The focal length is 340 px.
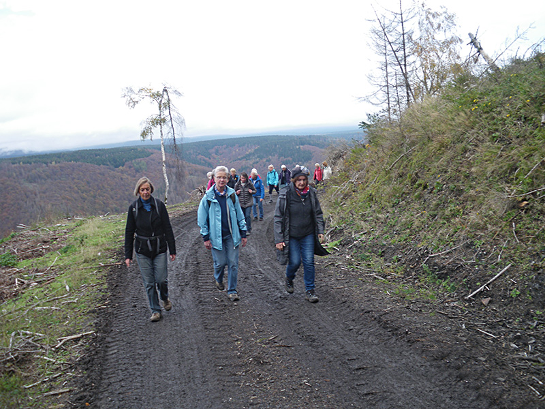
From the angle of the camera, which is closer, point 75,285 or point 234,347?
point 234,347

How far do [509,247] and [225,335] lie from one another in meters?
4.42

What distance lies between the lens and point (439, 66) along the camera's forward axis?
45.9 ft

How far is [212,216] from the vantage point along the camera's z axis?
5.58 m

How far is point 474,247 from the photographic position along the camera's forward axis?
5695 millimetres

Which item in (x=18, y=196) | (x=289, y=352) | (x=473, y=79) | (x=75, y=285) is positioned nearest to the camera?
(x=289, y=352)

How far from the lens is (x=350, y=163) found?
42.3 ft

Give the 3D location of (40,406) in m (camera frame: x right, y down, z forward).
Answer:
(-2.33, 2.03, 3.45)

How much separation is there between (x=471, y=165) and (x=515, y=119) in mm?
1194

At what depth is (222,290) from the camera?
6.25 meters

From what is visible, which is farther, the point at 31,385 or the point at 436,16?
the point at 436,16

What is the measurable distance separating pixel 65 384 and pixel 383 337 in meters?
3.72

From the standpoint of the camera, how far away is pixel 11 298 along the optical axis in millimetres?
6754

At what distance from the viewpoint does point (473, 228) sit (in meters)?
6.00

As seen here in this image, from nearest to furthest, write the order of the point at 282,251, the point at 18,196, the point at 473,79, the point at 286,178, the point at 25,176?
the point at 282,251
the point at 473,79
the point at 286,178
the point at 18,196
the point at 25,176

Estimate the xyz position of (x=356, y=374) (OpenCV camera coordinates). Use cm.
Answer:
(88, 178, 361)

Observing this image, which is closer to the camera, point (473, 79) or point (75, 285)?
point (75, 285)

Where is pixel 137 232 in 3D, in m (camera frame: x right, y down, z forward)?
(-2.02, 0.42, 5.14)

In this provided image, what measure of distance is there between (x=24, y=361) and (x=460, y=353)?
17.3ft

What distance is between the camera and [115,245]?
34.3 feet

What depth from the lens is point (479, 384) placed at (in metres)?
3.30

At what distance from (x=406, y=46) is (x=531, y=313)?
12.9 m

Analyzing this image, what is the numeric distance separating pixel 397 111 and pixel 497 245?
717cm
